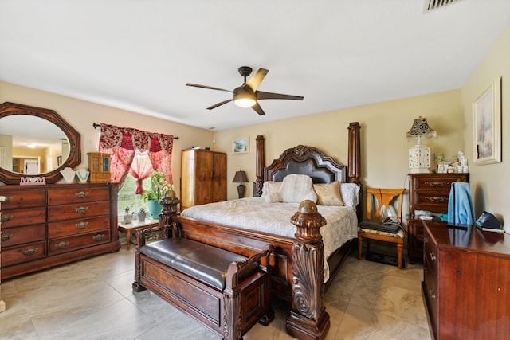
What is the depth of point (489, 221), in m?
1.753
